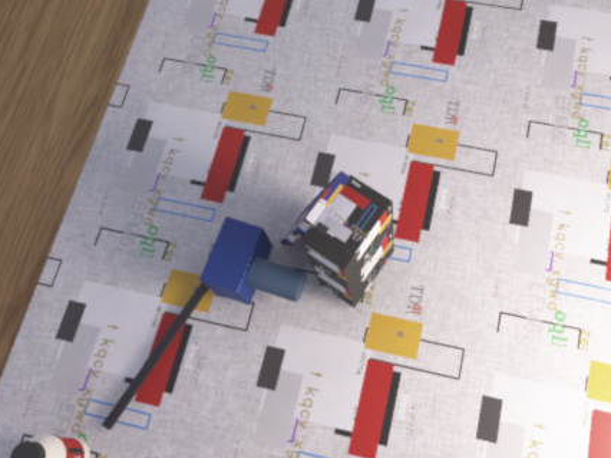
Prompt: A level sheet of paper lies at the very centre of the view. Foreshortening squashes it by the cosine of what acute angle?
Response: about 19 deg

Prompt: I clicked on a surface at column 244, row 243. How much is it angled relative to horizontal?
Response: about 0 deg

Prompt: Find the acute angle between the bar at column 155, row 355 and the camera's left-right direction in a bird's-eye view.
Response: about 57 deg

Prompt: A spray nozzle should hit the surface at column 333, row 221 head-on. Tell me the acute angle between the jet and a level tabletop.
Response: about 90 deg

